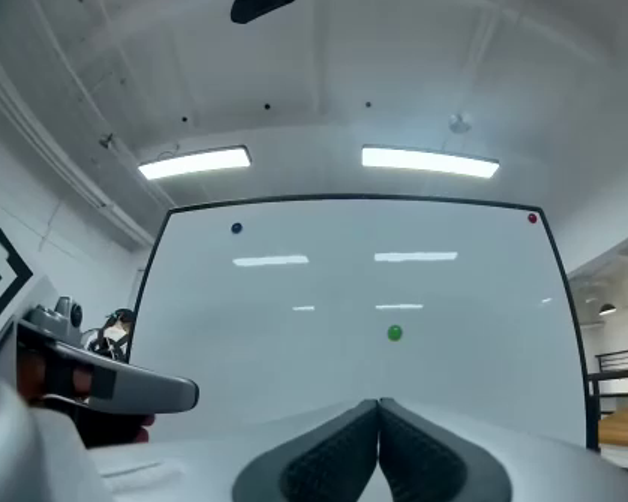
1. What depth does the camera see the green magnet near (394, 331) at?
48.2 centimeters
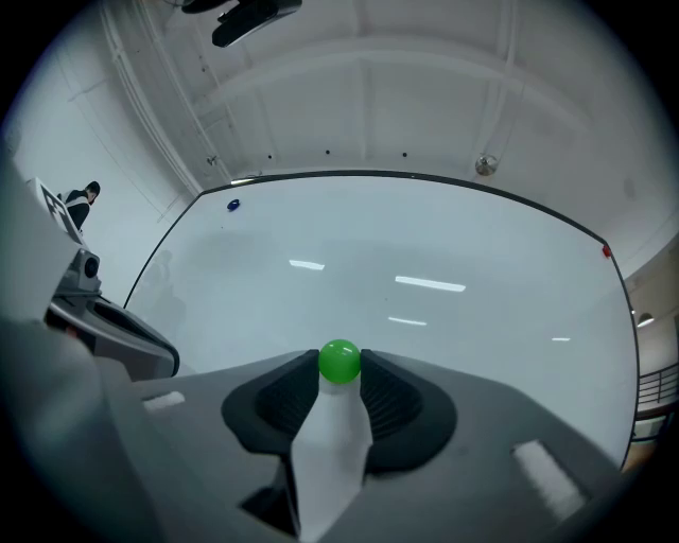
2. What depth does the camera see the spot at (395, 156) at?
187.4 centimeters
